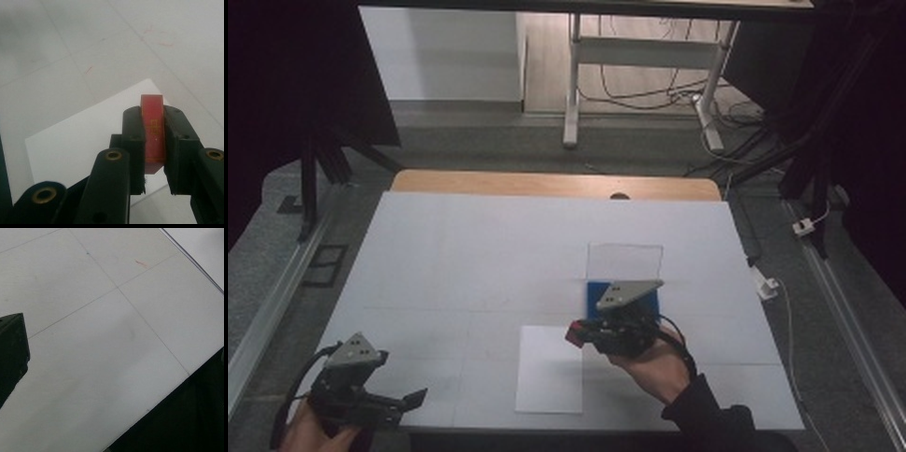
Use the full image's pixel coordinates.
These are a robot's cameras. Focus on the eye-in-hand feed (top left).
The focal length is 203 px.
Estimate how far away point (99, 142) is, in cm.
19.7
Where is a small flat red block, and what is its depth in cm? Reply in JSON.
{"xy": [152, 130], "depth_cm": 9.6}
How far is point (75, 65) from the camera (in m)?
0.257
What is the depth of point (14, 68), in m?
0.267
